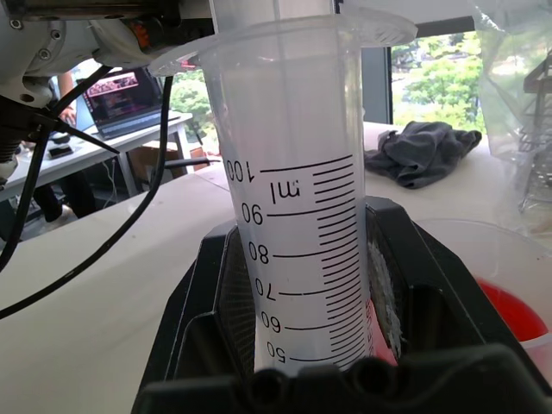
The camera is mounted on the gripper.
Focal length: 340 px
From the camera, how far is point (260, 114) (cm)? 7.0 cm
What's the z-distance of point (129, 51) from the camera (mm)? 179 mm
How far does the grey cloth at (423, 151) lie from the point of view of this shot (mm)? 487 mm
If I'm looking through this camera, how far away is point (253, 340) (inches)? 3.2 in
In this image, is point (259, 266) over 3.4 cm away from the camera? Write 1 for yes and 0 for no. 1
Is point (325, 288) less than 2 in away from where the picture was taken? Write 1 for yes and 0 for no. 0
